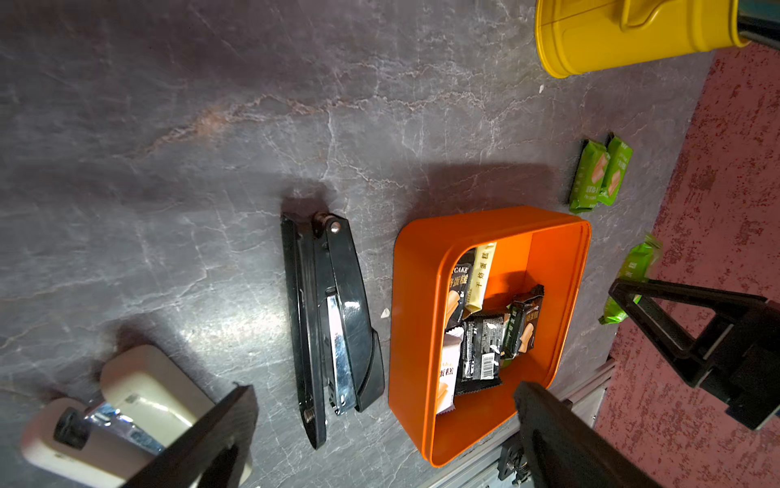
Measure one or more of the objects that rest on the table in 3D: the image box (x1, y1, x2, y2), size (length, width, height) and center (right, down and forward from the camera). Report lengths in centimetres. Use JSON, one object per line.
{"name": "black stapler", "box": [282, 213, 385, 449], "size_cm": [13.9, 5.6, 3.6], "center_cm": [-3.5, 4.8, 18.4]}

